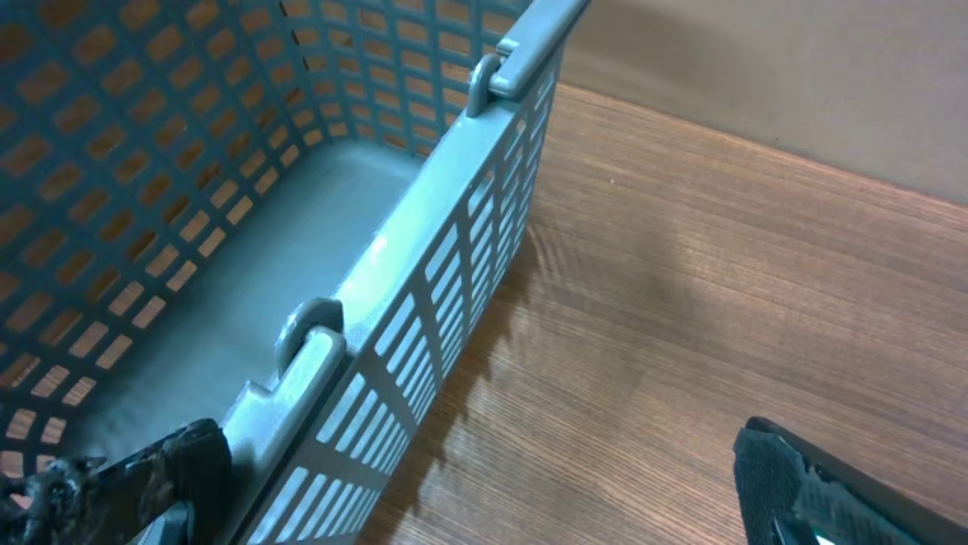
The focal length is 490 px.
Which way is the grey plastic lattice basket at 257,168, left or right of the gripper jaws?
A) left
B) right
A
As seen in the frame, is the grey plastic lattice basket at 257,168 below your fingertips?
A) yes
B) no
B
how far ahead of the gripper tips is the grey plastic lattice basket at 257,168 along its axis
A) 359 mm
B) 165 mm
A
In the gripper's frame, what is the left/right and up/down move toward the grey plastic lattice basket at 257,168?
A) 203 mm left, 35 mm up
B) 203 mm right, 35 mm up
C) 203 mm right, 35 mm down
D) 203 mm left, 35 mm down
D
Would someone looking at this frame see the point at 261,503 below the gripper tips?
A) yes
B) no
A
